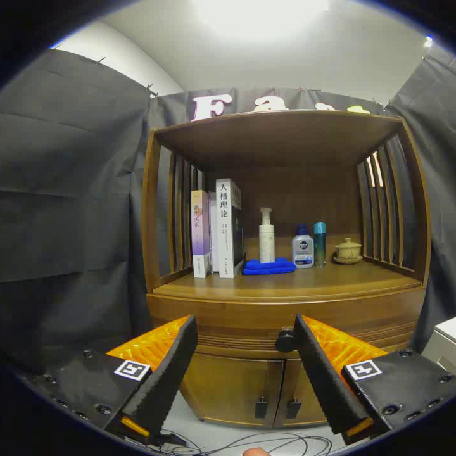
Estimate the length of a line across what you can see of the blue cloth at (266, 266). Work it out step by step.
True size: about 12.8 cm
Edge pixels: (243, 267), (295, 265)
Size in pixels = sqrt((295 - 243)^2 + (267 - 265)^2) = 52 px
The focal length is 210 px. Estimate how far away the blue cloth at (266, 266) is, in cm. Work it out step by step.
Depth = focal length * true size / size in pixels = 210 * 12.8 / 52 = 51.7 cm
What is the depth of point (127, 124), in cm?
89.3
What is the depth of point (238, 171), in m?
0.688
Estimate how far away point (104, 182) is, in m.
0.777
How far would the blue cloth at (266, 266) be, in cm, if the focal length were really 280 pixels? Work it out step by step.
Depth = focal length * true size / size in pixels = 280 * 12.8 / 52 = 68.9 cm
